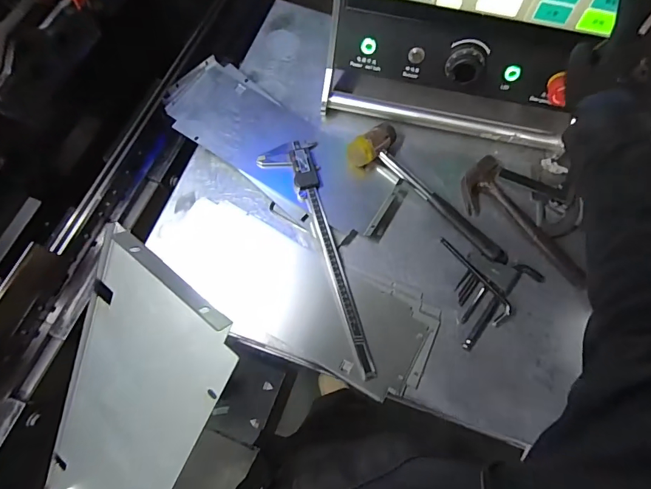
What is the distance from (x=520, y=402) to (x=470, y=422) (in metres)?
0.082

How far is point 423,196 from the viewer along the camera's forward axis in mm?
676

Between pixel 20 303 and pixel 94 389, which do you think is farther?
pixel 20 303

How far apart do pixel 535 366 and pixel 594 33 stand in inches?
18.91

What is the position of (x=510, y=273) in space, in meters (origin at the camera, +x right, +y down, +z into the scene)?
(0.303, 0.047, 0.649)

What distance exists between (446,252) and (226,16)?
0.672m

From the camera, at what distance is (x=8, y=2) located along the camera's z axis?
0.390 metres

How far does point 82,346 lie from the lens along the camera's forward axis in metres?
0.355

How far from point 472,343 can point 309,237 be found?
1.012 feet

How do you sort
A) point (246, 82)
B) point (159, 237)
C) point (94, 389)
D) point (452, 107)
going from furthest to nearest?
point (452, 107)
point (246, 82)
point (159, 237)
point (94, 389)

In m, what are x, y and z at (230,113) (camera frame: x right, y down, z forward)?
(-0.168, -0.232, 0.702)

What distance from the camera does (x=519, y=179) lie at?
0.720 m

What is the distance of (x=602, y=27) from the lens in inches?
20.90

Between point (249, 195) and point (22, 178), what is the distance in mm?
483

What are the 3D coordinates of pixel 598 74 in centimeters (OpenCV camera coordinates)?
(31.9, -19.9, 46.3)

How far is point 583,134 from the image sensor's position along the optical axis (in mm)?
458

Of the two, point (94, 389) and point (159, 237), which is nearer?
point (94, 389)

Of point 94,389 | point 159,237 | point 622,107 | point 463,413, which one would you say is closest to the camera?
point 94,389

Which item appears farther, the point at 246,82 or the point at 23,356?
the point at 246,82

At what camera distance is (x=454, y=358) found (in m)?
0.612

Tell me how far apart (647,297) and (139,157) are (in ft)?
2.473

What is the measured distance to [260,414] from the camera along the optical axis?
4.511ft

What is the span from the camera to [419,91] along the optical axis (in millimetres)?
817
